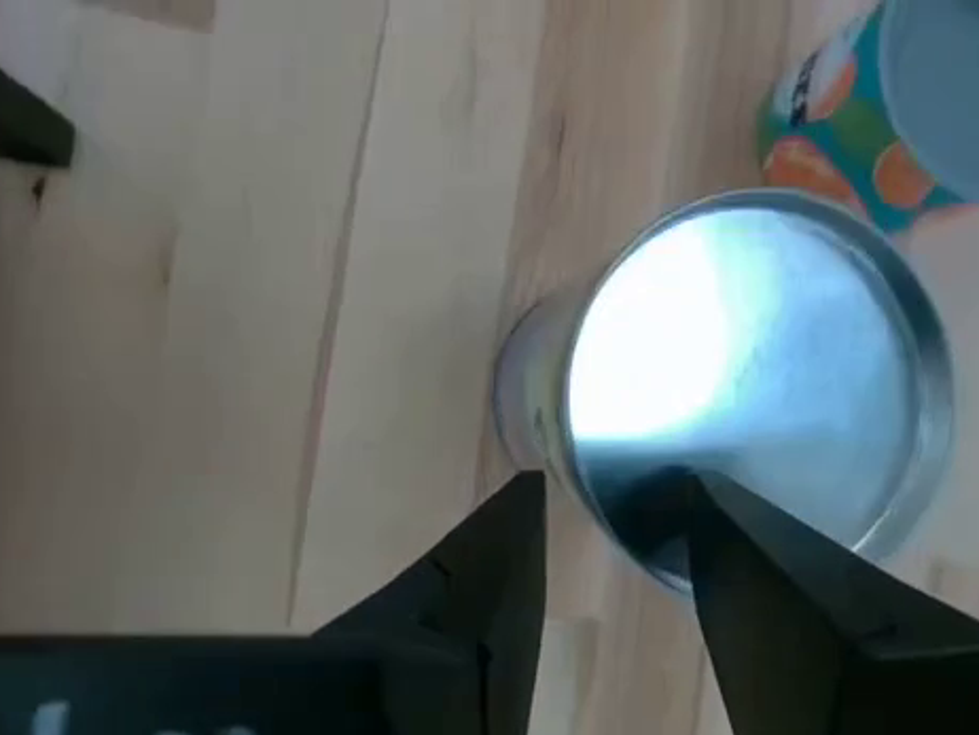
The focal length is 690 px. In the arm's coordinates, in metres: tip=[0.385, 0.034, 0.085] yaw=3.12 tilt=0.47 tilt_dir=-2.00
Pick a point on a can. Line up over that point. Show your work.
Can: pixel (933, 117)
Where the gripper would land: (615, 503)
Gap right in the picture ≈ 0.091 m
Gap up in the picture ≈ 0.087 m
Picture right, in the arm's axes = (cos(yaw), sin(yaw)) = (cos(3.12), sin(3.12)) = (-1.000, 0.022)
Picture up, in the arm's axes = (-sin(yaw), cos(yaw)) = (-0.022, -1.000)
Move = gap right × picture right + gap up × picture up = 0.091 × (-1.000, 0.022) + 0.087 × (-0.022, -1.000) = (-0.093, -0.085) m
Target = tip + move = (0.385, 0.034) + (-0.093, -0.085) = (0.292, -0.051) m
Distance to move = √((-0.093)² + (-0.085)²) = 0.126 m
Lined up already (within 0.02 m)? 0.126 ≥ 0.02, so no
